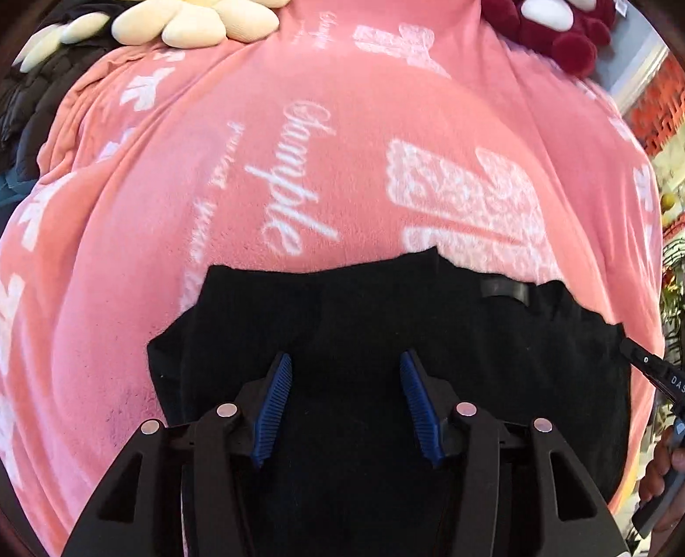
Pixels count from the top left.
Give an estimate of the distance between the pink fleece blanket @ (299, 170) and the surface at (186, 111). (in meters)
0.203
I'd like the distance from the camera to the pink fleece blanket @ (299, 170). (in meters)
0.194
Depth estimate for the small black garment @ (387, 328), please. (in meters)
0.140
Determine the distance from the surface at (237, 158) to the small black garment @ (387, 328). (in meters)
0.177
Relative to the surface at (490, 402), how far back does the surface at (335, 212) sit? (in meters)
0.050
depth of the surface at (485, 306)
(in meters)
0.161
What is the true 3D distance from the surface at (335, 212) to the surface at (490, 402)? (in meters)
0.156
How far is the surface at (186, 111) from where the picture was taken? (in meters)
0.241
